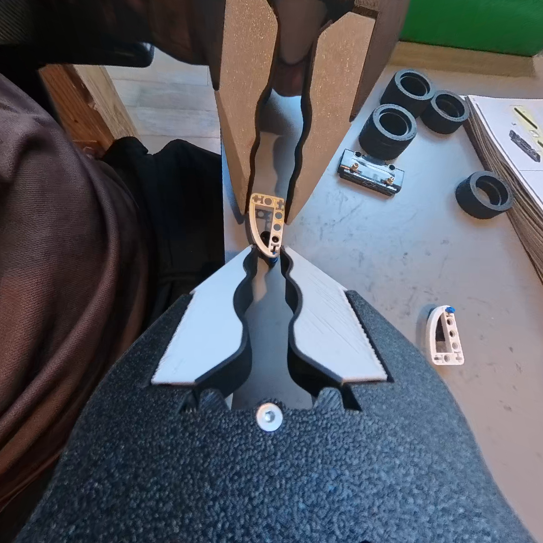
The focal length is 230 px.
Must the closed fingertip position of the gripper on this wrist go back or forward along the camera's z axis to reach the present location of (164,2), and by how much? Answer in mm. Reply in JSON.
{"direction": "forward", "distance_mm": 28}

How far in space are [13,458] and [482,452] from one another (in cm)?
28.6

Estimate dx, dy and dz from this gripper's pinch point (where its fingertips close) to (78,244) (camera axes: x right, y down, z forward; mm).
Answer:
(-129, -4, 0)

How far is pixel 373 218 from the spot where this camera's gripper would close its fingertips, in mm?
100

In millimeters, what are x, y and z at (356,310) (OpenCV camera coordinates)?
(32, 15, 87)

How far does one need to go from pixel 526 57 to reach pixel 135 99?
1.30 metres

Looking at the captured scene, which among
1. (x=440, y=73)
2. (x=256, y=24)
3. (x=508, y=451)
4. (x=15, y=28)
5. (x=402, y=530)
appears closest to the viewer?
(x=402, y=530)

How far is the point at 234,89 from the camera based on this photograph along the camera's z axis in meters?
0.11

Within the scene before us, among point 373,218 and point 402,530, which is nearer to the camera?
point 402,530

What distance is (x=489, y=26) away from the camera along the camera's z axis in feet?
0.85

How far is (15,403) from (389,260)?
9.92 inches

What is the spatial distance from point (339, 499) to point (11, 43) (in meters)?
0.40

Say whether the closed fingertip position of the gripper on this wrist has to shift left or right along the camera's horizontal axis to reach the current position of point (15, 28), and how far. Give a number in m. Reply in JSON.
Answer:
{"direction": "left", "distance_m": 0.230}

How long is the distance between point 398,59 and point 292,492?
15.12 inches

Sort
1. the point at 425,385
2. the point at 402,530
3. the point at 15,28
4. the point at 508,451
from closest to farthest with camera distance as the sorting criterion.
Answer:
1. the point at 402,530
2. the point at 425,385
3. the point at 508,451
4. the point at 15,28

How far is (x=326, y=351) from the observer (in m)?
0.07

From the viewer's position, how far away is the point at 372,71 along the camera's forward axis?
11.3 cm

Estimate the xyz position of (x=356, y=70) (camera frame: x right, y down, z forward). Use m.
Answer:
(0.042, -0.099, 0.112)

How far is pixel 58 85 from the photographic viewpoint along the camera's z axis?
55.8 cm

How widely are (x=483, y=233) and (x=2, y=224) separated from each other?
34.0 centimetres

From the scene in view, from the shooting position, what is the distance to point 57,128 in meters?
0.17

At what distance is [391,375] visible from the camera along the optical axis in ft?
0.21

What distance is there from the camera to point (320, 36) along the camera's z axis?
106 millimetres

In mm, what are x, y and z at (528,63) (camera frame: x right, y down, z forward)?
(329, -266, 292)

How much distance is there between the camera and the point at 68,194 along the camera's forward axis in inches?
6.13

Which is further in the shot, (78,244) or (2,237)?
(78,244)

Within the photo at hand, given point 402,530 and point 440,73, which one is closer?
point 402,530
